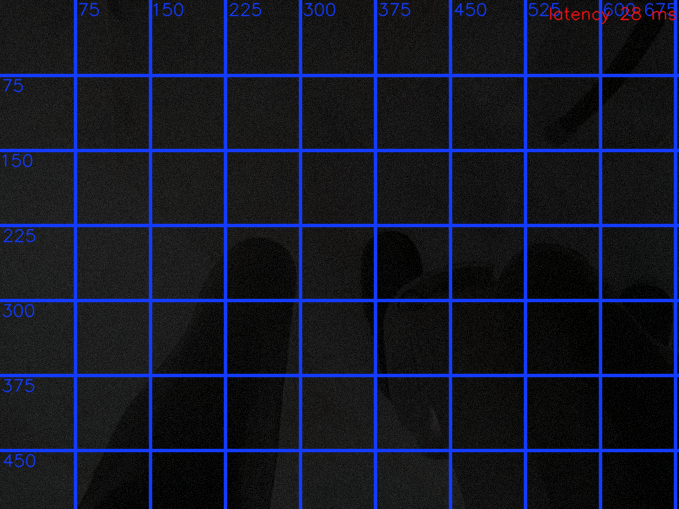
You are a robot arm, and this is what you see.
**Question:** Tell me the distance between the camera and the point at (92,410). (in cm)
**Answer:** 64.7 centimetres

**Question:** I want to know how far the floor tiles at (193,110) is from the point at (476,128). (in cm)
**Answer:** 32.9 centimetres

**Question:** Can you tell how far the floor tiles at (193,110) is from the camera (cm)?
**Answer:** 63.2 centimetres

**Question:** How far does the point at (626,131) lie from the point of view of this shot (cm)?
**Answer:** 63.7 centimetres

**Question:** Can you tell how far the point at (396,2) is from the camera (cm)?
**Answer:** 62.9 centimetres

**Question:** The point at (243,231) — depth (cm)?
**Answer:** 63.6 centimetres

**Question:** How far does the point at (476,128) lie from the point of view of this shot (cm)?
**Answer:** 63.5 centimetres

